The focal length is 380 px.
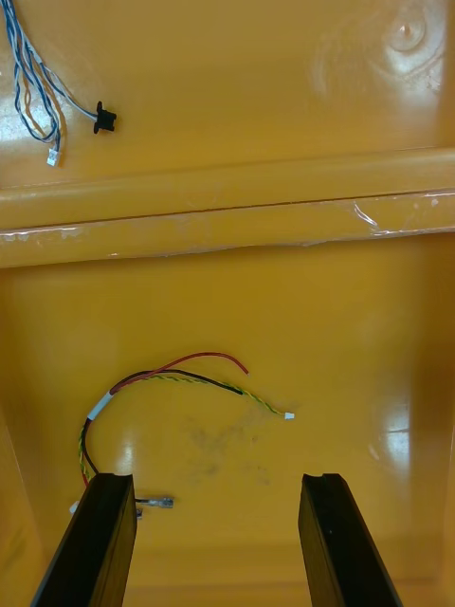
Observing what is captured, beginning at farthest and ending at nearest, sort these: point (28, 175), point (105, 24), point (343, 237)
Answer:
point (28, 175)
point (105, 24)
point (343, 237)

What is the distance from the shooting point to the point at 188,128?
0.644 ft

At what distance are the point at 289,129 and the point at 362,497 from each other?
246 mm

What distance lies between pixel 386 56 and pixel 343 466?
24.5cm

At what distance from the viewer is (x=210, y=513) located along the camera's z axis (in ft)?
0.879

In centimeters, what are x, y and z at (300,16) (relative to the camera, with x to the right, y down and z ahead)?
(3.9, -14.0, 18.1)

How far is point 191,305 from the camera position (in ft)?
0.735

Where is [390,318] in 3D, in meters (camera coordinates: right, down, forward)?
(0.102, 0.009, 0.223)

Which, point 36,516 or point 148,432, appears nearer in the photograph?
point 148,432

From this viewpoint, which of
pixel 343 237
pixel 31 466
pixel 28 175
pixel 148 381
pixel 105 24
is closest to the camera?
pixel 343 237

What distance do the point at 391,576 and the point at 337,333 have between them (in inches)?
8.08

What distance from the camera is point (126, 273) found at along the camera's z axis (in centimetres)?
22.0

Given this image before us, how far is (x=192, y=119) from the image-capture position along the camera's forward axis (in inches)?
7.68

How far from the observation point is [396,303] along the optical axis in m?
0.221

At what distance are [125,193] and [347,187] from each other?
0.085 m

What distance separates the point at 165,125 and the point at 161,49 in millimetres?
35

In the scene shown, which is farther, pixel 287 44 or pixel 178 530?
pixel 178 530

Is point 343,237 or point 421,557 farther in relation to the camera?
point 421,557

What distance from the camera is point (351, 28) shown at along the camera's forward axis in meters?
0.182

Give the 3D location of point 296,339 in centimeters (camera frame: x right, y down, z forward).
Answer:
(4.7, 2.2, 22.8)

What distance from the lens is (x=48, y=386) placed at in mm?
242

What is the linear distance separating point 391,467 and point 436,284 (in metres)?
0.129

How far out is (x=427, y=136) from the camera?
0.195 m
